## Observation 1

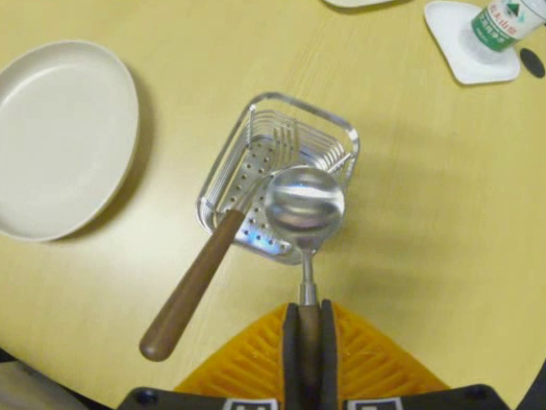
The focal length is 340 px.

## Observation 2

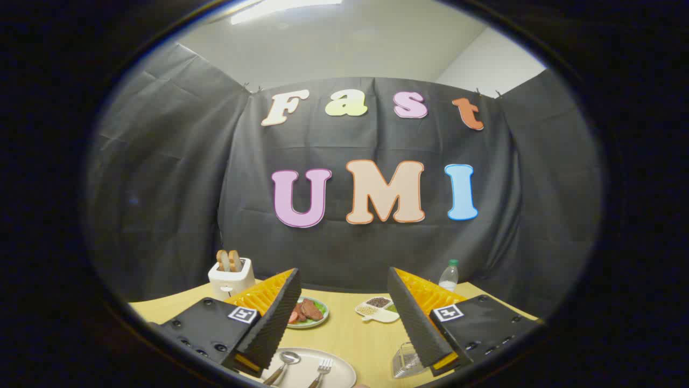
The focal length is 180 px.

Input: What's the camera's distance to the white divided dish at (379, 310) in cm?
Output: 47.0 centimeters.
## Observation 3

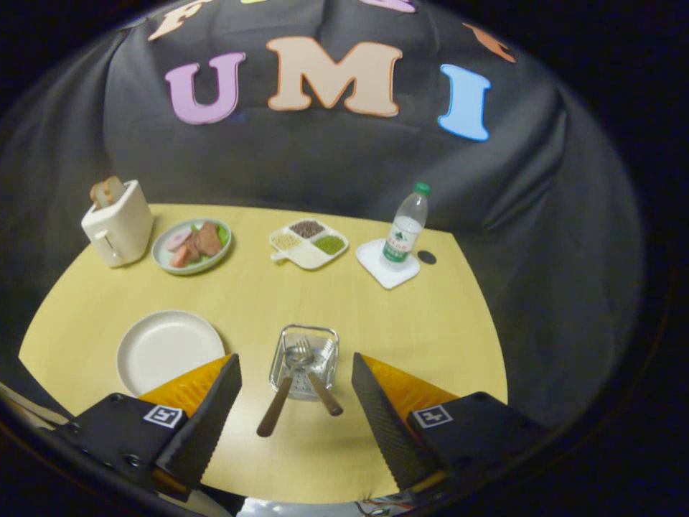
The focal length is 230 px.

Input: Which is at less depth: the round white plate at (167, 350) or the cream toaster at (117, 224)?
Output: The round white plate.
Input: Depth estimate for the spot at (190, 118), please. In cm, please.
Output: 47.0 centimeters.
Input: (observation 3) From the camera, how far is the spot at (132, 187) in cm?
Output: 40.7 centimeters.
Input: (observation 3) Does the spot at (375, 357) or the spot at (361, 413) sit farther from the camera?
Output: The spot at (375, 357).
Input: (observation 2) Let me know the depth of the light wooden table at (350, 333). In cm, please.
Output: 35.5 centimeters.
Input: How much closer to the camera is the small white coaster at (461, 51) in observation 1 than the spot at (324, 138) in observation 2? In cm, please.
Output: 45.6 centimeters.
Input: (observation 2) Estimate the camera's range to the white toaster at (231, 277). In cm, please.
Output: 37.3 centimeters.
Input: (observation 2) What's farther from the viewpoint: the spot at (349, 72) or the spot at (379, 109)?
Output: The spot at (349, 72).
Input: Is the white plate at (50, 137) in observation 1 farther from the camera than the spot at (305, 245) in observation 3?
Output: No.
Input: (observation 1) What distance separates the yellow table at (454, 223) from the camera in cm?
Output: 30.6 centimeters.
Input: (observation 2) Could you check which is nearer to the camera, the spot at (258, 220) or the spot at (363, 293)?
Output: The spot at (363, 293).
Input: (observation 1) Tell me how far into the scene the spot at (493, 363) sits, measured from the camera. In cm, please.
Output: 28.8 centimeters.
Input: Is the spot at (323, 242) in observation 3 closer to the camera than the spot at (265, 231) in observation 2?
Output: Yes.
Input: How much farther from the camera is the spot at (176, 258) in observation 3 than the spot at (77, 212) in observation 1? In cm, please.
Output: 14.4 centimeters.
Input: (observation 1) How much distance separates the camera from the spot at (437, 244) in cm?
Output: 30.3 centimeters.
